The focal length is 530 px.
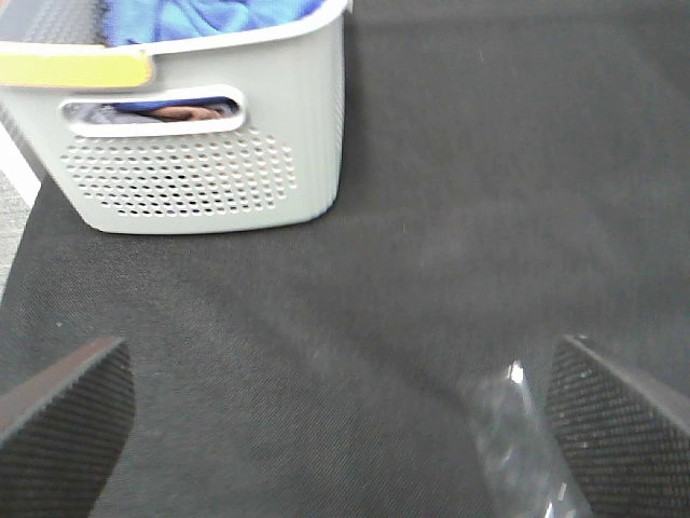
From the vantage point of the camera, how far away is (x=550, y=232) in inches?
17.81

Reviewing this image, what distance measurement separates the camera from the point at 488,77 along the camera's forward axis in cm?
60.1

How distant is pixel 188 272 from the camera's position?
1.462 feet

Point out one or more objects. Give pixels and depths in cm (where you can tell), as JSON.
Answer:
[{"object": "blue towel", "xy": [216, 16]}, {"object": "basket", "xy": [205, 162], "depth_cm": 39.5}]

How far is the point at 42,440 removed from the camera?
86 millimetres

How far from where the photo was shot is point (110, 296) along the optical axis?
43.5cm

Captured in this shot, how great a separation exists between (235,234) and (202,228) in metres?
0.029

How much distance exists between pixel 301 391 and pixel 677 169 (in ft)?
1.290

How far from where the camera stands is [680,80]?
578mm

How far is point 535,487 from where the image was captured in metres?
0.326

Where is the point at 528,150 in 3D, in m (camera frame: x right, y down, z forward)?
(0.181, -0.083, 0.520)

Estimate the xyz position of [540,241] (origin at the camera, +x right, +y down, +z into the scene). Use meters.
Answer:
(0.166, 0.005, 0.447)

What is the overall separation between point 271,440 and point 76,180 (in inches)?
9.65

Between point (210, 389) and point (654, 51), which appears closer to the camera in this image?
point (210, 389)

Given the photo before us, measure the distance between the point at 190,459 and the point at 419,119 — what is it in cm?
38.5

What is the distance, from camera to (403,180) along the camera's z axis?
0.502m

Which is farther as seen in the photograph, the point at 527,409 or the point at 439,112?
the point at 439,112
